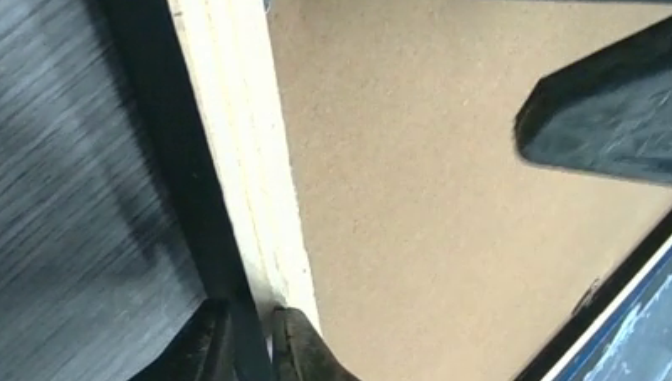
In this image, which is closer: pixel (508, 83) or pixel (54, 89)? Answer in JSON.
Answer:
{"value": "pixel (54, 89)"}
Which is more close to camera, pixel (96, 42) or pixel (168, 294)? Answer in JSON.
Answer:
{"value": "pixel (96, 42)"}
How much further from the lens than pixel (172, 96) is pixel (136, 269)? In inches, please. Answer in JSON.
Answer:
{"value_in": 1.2}
